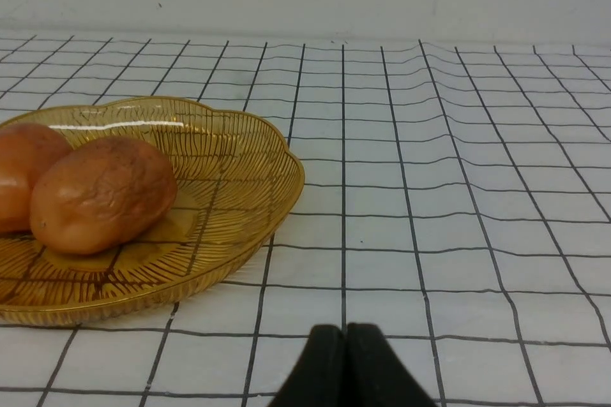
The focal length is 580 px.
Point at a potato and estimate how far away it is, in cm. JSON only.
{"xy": [105, 192], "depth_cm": 33.3}
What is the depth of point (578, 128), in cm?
53.9
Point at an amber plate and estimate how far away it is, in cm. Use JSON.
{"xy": [29, 285], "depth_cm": 34.2}
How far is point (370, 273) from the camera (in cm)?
36.0
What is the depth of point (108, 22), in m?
0.743
